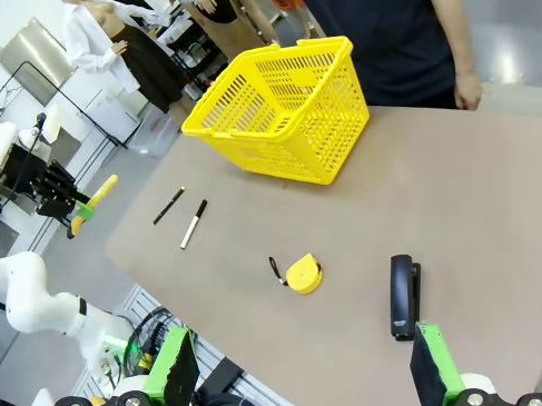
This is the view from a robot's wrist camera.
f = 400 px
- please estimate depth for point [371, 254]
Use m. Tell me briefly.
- The range from the camera to point [371, 254] is 0.639 meters.
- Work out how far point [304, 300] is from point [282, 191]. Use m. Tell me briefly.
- The distance separating point [304, 300] and point [282, 191] is roughly 0.272 meters.
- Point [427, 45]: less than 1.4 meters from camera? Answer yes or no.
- yes
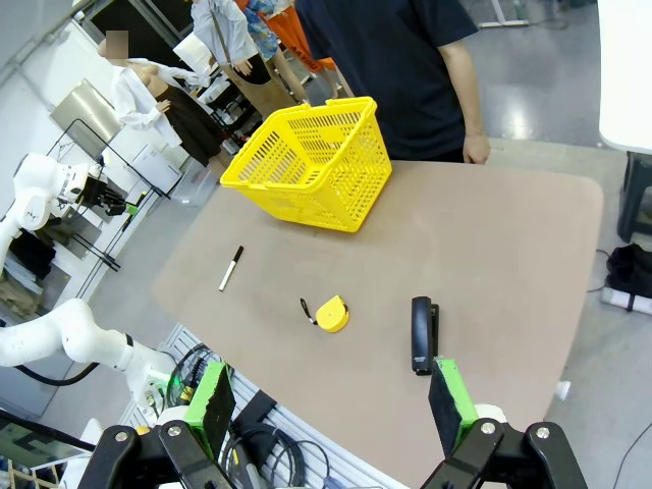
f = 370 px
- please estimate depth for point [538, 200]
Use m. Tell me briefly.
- The range from the camera to point [538, 200] is 0.587 meters.
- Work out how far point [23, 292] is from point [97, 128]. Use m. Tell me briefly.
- The distance separating point [23, 292] and point [97, 128] is roughly 2.139 meters.
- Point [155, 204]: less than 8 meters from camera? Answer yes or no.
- yes
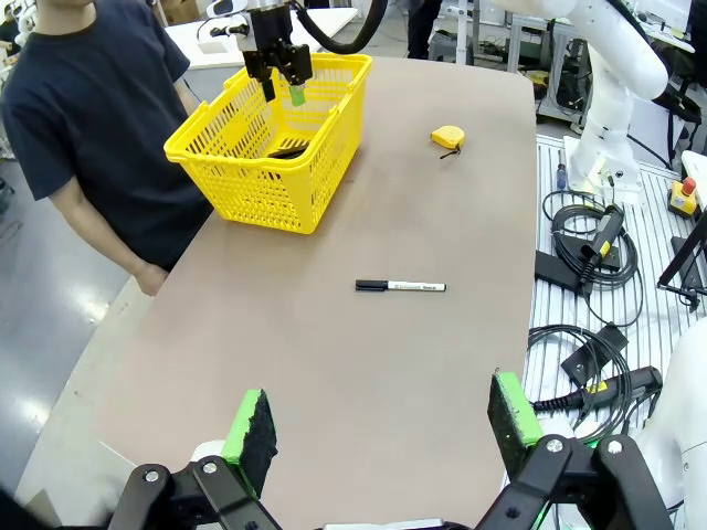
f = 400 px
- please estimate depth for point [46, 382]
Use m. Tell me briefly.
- The range from the camera to point [46, 382] is 1.519 meters.
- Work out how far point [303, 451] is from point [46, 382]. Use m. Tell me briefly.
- The distance separating point [303, 451] and point [46, 382] is roughly 1.821 meters.
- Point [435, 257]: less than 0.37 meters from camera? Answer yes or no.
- no
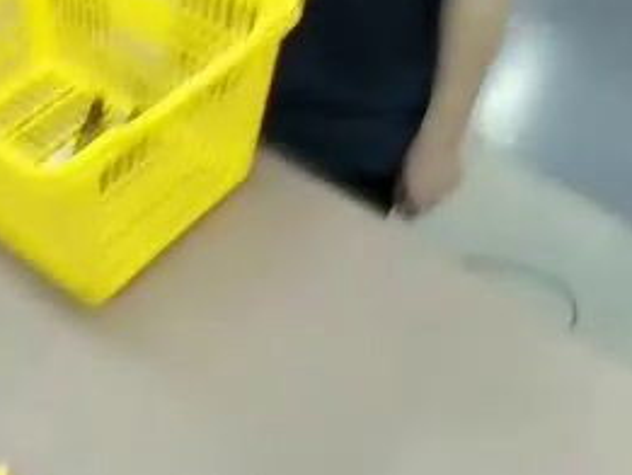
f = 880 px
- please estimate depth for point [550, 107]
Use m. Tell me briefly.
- The range from the camera to point [550, 107] is 2.314 meters.
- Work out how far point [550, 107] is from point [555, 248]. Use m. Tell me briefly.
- The distance separating point [550, 107] and point [555, 248] is roughly 0.505 meters.
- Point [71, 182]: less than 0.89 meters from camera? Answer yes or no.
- yes
